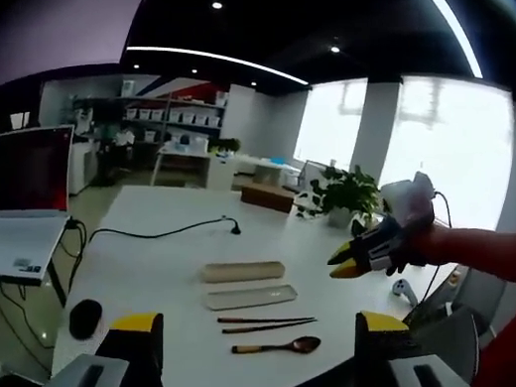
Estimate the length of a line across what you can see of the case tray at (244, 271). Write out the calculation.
Real span ≈ 24.1 cm
Edges: (199, 273), (284, 270)
Span in pixels = √((284 - 199)² + (273 - 270)²) = 85 px
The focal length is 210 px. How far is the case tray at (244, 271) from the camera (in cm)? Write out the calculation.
Depth = focal length × real span / span in pixels = 210 × 24.1 / 85 = 59.5 cm
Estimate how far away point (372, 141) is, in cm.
283.7
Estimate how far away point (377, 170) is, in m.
2.789
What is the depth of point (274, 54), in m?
3.457
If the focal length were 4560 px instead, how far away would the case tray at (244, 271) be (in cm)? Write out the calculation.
Depth = focal length × real span / span in pixels = 4560 × 24.1 / 85 = 1292.9 cm
